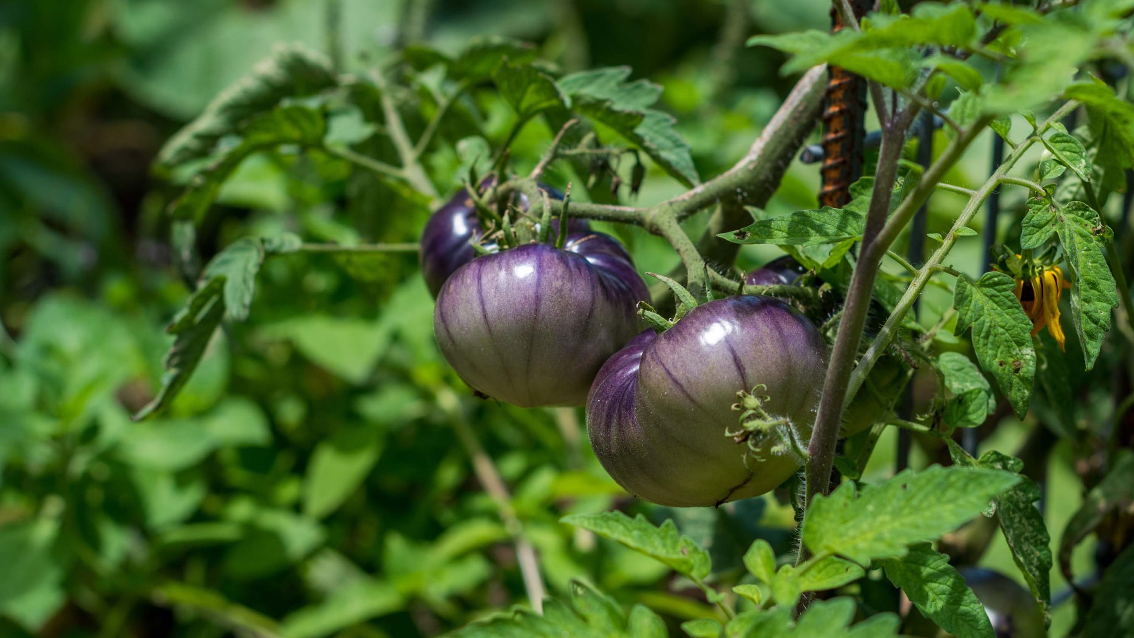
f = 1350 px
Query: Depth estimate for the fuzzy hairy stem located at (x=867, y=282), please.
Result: Approximately 0.375 metres.
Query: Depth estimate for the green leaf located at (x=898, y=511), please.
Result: Approximately 0.372 metres.
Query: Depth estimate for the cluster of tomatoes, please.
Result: Approximately 0.441 metres.
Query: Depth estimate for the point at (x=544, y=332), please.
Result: Approximately 0.455 metres.
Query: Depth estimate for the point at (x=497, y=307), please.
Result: Approximately 0.453 metres.
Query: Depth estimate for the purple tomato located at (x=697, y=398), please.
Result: Approximately 0.408 metres.
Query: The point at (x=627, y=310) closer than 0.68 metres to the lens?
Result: Yes.
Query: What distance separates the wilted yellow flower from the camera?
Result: Approximately 0.460 metres.
